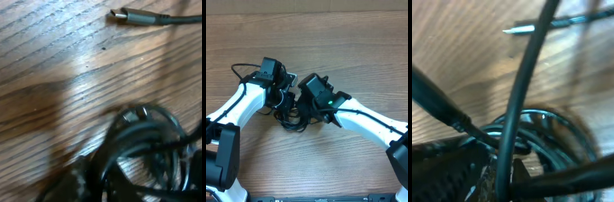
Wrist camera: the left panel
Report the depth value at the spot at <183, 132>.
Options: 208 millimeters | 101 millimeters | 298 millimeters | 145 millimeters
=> 145 millimeters
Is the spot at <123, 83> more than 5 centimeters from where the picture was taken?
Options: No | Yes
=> Yes
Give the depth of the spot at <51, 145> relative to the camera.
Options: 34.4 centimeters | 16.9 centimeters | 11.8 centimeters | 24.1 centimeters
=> 11.8 centimeters
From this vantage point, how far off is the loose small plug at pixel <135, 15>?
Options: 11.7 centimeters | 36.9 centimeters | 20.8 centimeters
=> 11.7 centimeters
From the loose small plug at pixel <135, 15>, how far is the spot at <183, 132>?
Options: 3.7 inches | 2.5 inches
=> 3.7 inches
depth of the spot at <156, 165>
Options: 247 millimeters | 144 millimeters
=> 144 millimeters
